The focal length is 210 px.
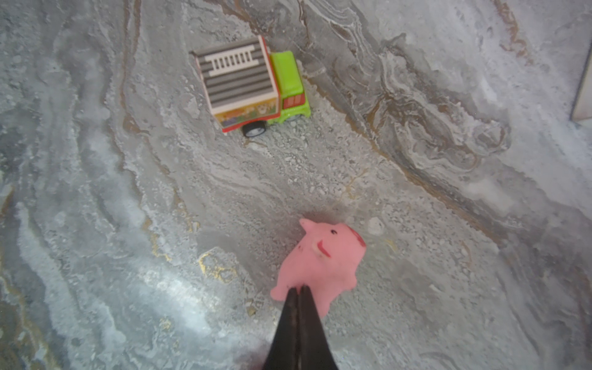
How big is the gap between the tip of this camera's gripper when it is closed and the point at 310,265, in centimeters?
1.6

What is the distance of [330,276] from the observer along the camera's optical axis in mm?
97

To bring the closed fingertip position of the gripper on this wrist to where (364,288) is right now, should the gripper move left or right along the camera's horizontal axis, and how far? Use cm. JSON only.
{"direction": "right", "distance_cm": 4.1}

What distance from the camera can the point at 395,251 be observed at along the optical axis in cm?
12.8

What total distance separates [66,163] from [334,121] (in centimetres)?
14.8

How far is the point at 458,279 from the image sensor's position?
0.132 metres

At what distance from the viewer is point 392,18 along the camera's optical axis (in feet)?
0.440

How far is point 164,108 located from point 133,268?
8.3cm

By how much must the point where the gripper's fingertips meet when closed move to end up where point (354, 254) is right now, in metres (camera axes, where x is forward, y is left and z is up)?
(0.006, -0.028, 0.017)

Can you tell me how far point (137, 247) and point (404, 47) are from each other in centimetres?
19.5

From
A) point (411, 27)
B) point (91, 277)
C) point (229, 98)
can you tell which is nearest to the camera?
point (229, 98)

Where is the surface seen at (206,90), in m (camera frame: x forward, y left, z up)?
(0.084, 0.036, 0.034)

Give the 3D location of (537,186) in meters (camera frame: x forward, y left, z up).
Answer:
(0.141, -0.164, -0.003)

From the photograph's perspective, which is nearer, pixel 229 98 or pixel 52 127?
pixel 229 98

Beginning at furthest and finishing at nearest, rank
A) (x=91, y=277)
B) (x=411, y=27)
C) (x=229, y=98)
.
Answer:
(x=411, y=27), (x=91, y=277), (x=229, y=98)

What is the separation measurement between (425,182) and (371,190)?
37 millimetres

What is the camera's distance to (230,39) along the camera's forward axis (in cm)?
12.2

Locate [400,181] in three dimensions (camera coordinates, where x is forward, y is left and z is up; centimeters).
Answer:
(13.0, -6.6, 0.0)

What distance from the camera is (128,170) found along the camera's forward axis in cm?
11.3

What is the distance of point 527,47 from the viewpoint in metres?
0.144

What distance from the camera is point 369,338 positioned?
4.90 inches

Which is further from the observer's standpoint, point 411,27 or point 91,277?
point 411,27

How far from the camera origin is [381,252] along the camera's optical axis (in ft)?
0.418

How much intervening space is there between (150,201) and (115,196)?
18 millimetres

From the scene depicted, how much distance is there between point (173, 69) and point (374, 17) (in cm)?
12.7

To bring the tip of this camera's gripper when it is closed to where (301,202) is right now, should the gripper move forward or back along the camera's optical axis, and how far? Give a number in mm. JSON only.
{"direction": "forward", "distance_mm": 28}

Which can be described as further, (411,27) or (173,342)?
(411,27)
